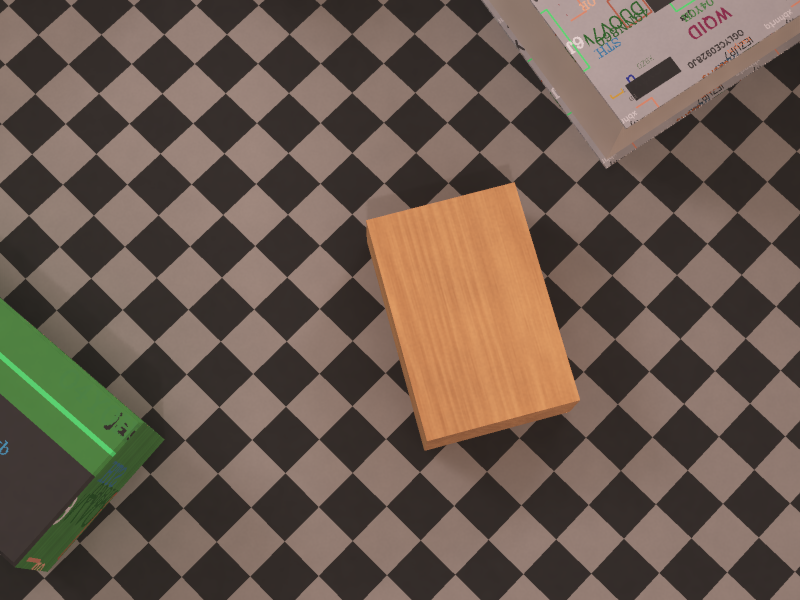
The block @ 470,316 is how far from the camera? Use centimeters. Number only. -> 36.5
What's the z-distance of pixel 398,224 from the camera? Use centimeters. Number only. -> 37.0
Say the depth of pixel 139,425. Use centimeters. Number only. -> 34.3
